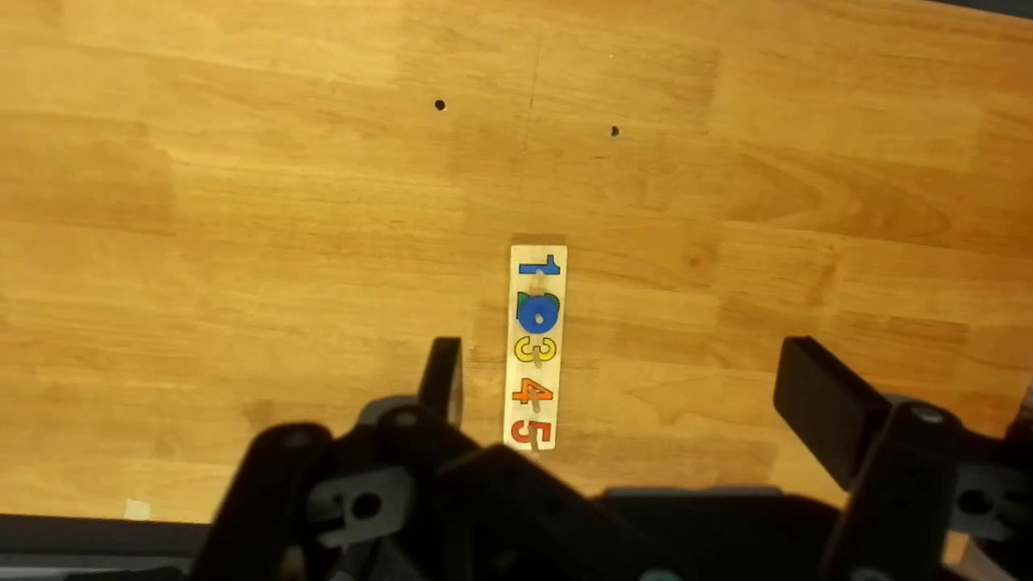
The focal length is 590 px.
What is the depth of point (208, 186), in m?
0.530
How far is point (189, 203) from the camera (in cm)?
53.3
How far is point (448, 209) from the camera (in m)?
0.553
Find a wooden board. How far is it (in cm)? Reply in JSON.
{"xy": [551, 371], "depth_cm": 60.0}
